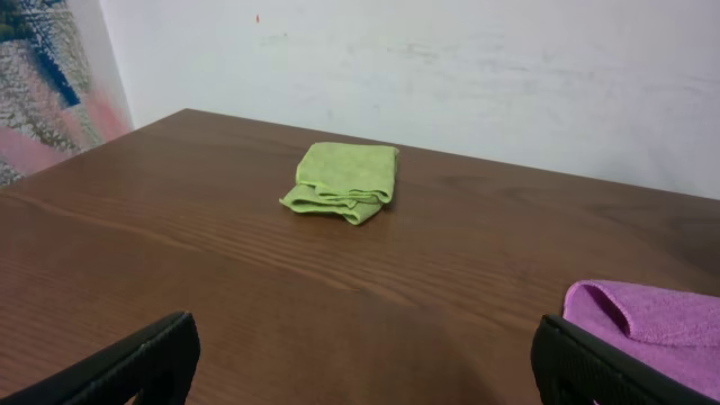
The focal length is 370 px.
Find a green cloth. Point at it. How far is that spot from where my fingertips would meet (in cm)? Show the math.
Where the fingertips would meet: pixel (359, 332), depth: about 9.5 cm
Green cloth: pixel (345, 172), depth: about 44.9 cm
Ahead = object depth - fingertip depth = 44.9 - 9.5 = 35.4 cm
Right of the fingertips: about -2.0 cm
Down from the fingertips: about -7.1 cm
Straight-line distance = sqrt(ahead^2 + right^2 + down^2) = sqrt(35.4^2 + (-2.0)^2 + (-7.1)^2) = 36.2 cm
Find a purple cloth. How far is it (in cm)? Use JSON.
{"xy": [658, 322], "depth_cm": 31.0}
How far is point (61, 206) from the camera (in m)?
0.420
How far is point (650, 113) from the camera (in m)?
0.522
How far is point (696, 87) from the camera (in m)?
0.493
